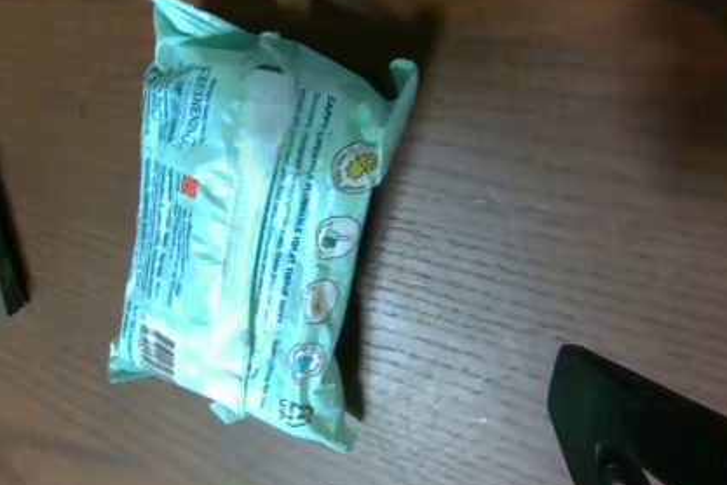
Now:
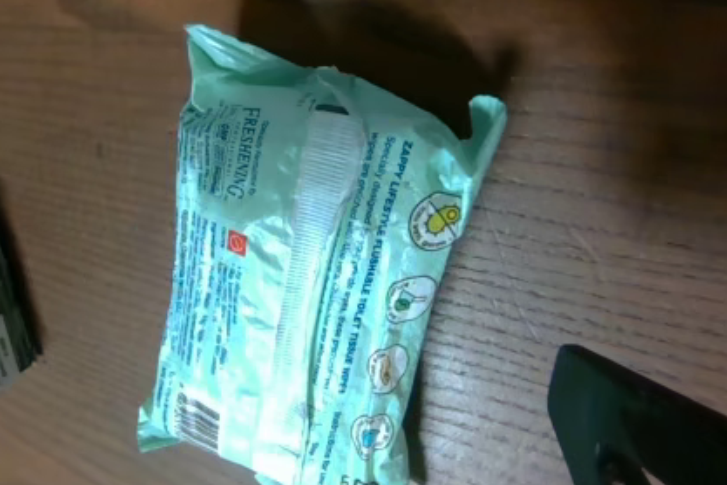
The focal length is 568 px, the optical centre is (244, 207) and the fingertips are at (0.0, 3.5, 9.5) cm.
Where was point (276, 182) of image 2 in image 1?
[222, 131]
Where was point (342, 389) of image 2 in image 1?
[279, 319]
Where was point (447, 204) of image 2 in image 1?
[365, 153]
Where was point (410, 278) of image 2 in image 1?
[334, 217]
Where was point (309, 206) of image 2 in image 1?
[249, 153]
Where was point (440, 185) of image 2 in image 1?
[360, 136]
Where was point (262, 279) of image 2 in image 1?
[210, 218]
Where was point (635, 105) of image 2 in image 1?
[536, 72]
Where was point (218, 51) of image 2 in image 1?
[179, 18]
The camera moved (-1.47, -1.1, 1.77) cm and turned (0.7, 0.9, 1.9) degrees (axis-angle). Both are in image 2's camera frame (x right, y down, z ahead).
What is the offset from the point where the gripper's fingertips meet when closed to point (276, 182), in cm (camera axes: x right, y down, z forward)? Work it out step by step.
Same point in image 1: (222, 131)
Lens distortion: small
Corrected for the turn = (222, 131) rotated by (-0.7, -0.9, -1.9) degrees = (211, 139)
Disparity in x = 211 − 276 = -65 px
Pixels from centre = 211 − 244 = -33 px
Depth = (focal length × move right − pixels from centre × move ahead) ÷ disparity = (568 × (-1.47) − (-33) × 1.77) ÷ (-65) = (-834.96 − (-58.41)) ÷ (-65) = -776.55 ÷ (-65) = 11.9 cm
Right of the camera = (x − centre x) × depth ÷ focal length = (276 − 244) × 11.9 ÷ 568 = 0.7 cm
Down from the camera = (y − centre y) × depth ÷ focal length = (182 − 207) × 11.9 ÷ 568 = -0.5 cm
From the fingertips = (right, down, depth) − fingertips = (0.7, -0.5, 11.9) − (0.0, 3.5, 9.5) = (0.7, -4.0, 2.4) cm
Is that point where the fingertips would close? no
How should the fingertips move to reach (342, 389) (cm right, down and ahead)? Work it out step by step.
Same point in image 1: (279, 319)
Lens distortion: small
Corrected for the turn = (279, 319) rotated by (-0.7, -0.9, -1.9) degrees = (274, 325)
Disparity in x = 274 − 342 = -68 px
Pixels from centre = 274 − 244 = 30 px
Depth = (focal length × move right − pixels from centre × move ahead) ÷ disparity = (568 × (-1.47) − 30 × 1.77) ÷ (-68) = (-834.96 − 53.1) ÷ (-68) = -888.06 ÷ (-68) = 13.1 cm
Right of the camera = (x − centre x) × depth ÷ focal length = (342 − 244) × 13.1 ÷ 568 = 2.3 cm
Down from the camera = (y − centre y) × depth ÷ focal length = (389 − 207) × 13.1 ÷ 568 = 4.2 cm
From the fingertips = (right, down, depth) − fingertips = (2.3, 4.2, 13.1) − (0.0, 3.5, 9.5) = (2.3, 0.7, 3.6) cm
Is that point where the fingertips would close? no
